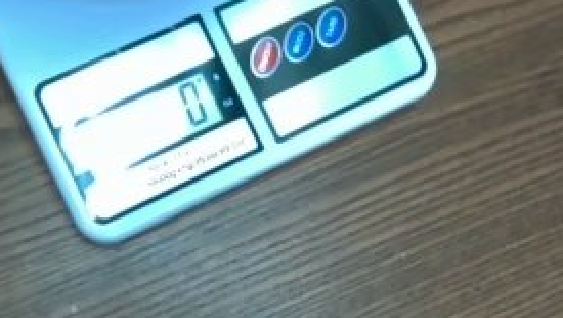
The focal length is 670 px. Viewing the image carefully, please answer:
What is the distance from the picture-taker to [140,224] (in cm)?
23.4

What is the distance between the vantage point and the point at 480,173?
28.2 cm

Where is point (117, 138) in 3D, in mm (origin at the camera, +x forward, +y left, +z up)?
(236, 59, 7)

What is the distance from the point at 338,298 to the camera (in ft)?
0.841

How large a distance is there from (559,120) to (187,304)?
0.563 ft

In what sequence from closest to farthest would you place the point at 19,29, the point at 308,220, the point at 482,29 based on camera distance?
the point at 19,29 < the point at 308,220 < the point at 482,29

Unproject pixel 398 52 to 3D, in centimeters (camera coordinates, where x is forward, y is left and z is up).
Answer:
(27.0, -4.3, 4.0)

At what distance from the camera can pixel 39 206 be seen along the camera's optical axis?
0.241 meters

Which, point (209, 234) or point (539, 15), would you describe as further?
point (539, 15)

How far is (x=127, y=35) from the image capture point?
0.243 m

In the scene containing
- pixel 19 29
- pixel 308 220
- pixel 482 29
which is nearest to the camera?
pixel 19 29

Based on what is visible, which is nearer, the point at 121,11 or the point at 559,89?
the point at 121,11

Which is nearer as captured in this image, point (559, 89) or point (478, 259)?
point (478, 259)

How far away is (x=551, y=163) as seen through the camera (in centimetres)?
29.0

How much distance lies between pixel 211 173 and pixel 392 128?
8.0 centimetres

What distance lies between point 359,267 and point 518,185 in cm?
7.5

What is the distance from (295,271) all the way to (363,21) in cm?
9.9

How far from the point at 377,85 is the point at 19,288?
155 millimetres

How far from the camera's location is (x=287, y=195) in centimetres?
26.3

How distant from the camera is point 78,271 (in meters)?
0.238

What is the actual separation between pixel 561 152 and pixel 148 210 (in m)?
0.172

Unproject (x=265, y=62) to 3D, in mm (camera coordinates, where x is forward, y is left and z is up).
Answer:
(255, 7, 35)

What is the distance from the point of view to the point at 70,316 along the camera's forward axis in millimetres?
233
